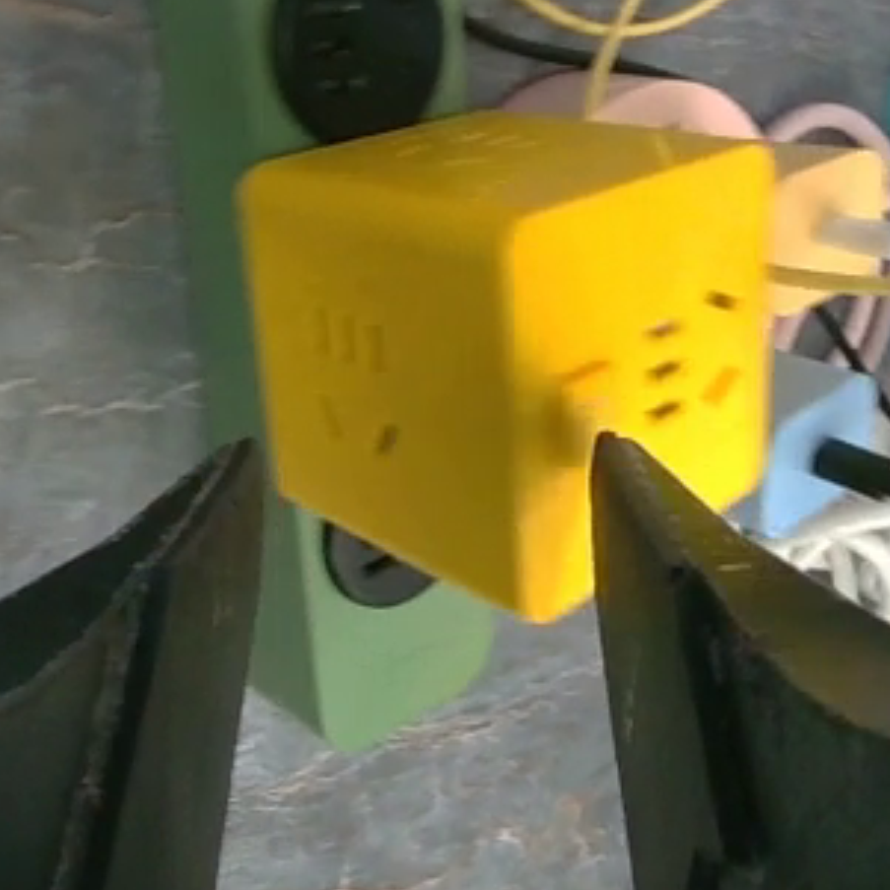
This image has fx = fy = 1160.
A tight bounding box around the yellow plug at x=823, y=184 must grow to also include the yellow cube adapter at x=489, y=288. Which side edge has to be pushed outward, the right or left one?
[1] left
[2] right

[1] left

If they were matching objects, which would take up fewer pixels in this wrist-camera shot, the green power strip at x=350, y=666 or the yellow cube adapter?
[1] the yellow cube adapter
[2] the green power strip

[2] the green power strip

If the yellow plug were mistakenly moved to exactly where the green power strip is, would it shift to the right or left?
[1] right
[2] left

[2] left

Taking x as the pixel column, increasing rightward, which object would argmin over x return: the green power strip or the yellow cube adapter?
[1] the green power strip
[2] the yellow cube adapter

[1] the green power strip

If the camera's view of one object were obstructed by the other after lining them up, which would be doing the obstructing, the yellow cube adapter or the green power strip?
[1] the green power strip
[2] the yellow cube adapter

[2] the yellow cube adapter

